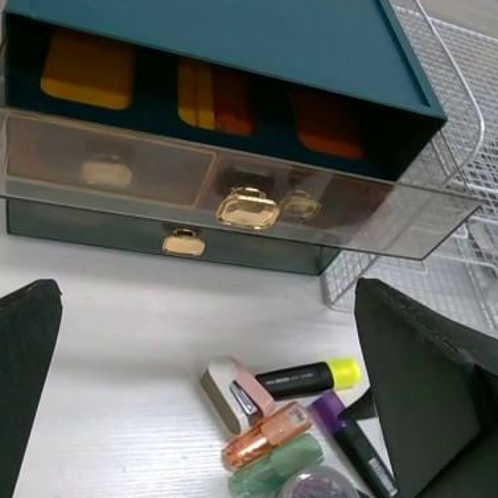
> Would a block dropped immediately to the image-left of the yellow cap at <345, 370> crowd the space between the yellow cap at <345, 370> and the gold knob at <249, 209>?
Yes.
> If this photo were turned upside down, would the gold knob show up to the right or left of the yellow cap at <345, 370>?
Right.
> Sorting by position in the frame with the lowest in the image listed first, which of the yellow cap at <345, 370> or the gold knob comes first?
The yellow cap.
